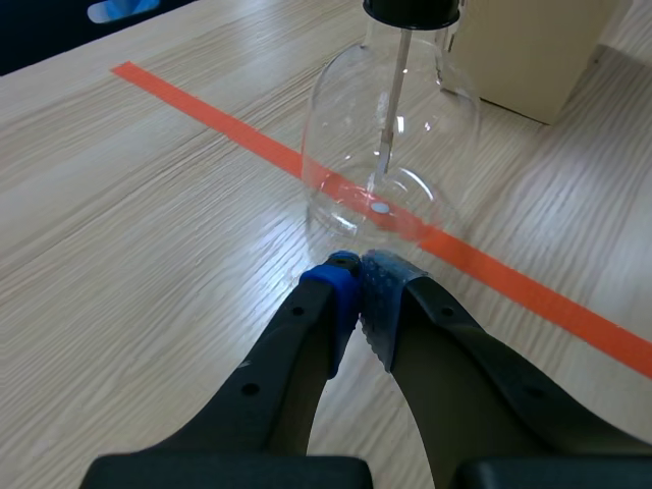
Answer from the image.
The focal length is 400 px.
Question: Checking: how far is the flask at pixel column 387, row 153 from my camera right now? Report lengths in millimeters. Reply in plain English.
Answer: Its depth is about 181 millimeters.

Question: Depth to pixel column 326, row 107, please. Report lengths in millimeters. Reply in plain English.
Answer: Depth: 184 millimeters.

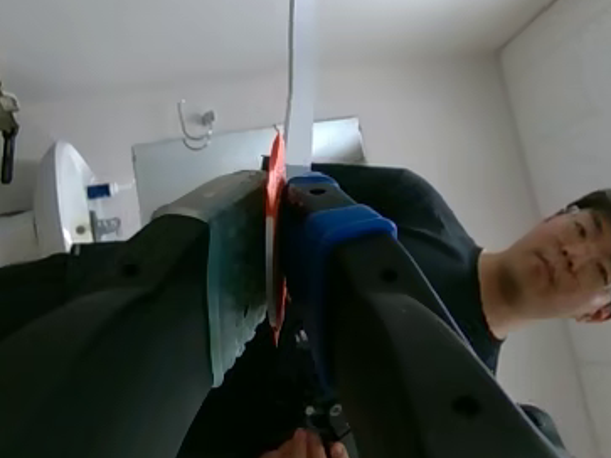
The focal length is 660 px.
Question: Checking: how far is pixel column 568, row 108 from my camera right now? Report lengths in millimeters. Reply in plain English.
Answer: Its depth is about 2562 millimeters.

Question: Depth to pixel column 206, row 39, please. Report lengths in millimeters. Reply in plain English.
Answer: Depth: 2305 millimeters.

